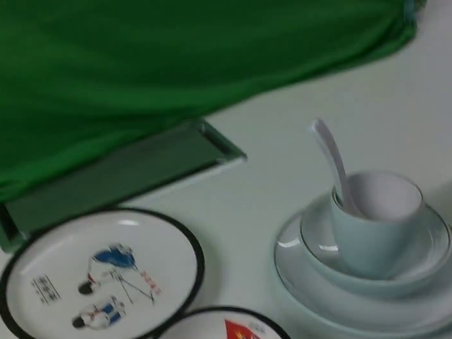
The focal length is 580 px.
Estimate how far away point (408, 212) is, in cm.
49.3
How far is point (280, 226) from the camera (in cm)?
61.5
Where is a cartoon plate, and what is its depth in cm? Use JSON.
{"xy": [101, 279], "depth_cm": 56.1}
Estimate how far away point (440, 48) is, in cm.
91.2
